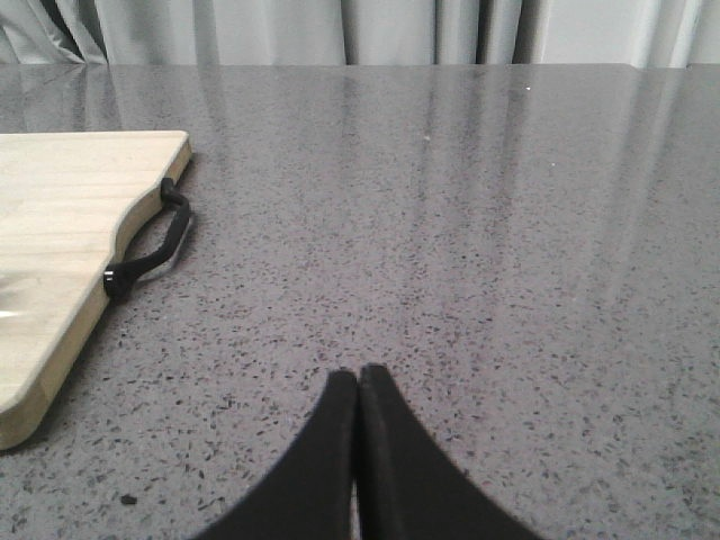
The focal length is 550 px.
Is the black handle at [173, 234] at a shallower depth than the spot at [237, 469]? no
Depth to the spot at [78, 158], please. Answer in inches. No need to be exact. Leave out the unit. 14
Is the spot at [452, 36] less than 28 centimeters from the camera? no
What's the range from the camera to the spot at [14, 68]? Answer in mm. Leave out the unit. 665
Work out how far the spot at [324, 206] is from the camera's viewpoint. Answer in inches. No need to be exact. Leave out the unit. 13
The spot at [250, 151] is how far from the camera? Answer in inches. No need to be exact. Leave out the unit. 17
